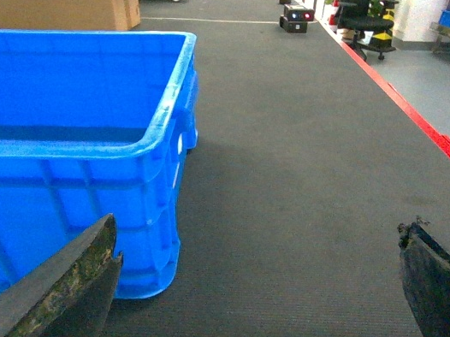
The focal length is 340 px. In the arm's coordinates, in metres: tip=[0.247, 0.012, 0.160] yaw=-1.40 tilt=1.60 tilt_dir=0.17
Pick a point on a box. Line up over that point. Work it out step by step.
Box: at (58, 192)
Where the gripper would land: below the image
Error right in the image ≈ -0.132 m
Error up in the image ≈ 0.122 m
Image right, in the arm's axes = (cos(yaw), sin(yaw)) = (cos(-1.40), sin(-1.40)) = (0.170, -0.985)
Image up, in the arm's axes = (-sin(yaw), cos(yaw)) = (0.985, 0.170)
Move = error right × image right + error up × image up = -0.132 × (0.170, -0.985) + 0.122 × (0.985, 0.170) = (0.098, 0.151) m
New position = tip + move = (0.247, 0.012) + (0.098, 0.151) = (0.345, 0.163) m
Length of the move = √(0.098² + 0.151²) = 0.180 m
Lined up to begin with (within 0.02 m)? 0.180 ≥ 0.02, so no
